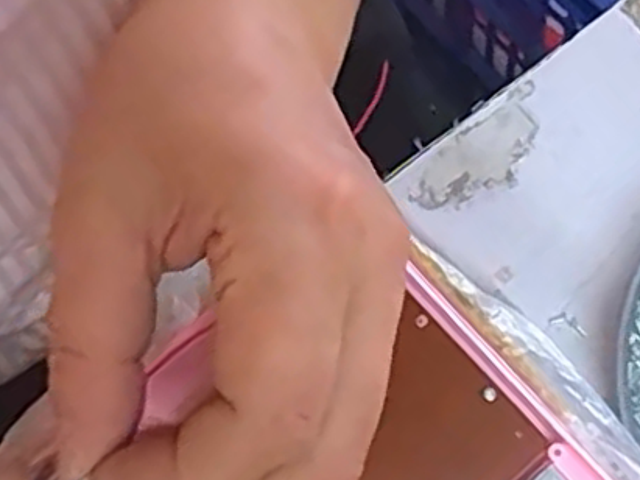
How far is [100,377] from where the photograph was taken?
19.8 cm

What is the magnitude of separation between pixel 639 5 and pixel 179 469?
233 millimetres

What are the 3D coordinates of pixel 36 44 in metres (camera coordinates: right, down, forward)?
(-0.071, -0.049, 0.255)

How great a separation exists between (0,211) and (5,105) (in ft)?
0.11

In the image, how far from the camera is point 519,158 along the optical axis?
31.5cm

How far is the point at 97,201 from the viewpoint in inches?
8.04

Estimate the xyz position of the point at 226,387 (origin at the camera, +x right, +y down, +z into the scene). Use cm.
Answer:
(-1.7, 2.8, 18.0)

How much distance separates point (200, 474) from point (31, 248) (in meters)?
0.14

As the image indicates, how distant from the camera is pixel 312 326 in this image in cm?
18.1

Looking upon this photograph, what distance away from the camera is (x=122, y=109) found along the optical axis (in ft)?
0.68

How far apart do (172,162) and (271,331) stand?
0.04 meters

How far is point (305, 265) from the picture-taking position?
0.594 feet

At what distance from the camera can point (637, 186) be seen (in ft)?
1.01

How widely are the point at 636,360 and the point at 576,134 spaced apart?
0.08 metres

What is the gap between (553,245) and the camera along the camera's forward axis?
0.30 metres

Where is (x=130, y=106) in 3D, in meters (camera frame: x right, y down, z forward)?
(-0.039, -0.028, 0.208)

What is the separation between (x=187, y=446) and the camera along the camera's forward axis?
7.19 inches
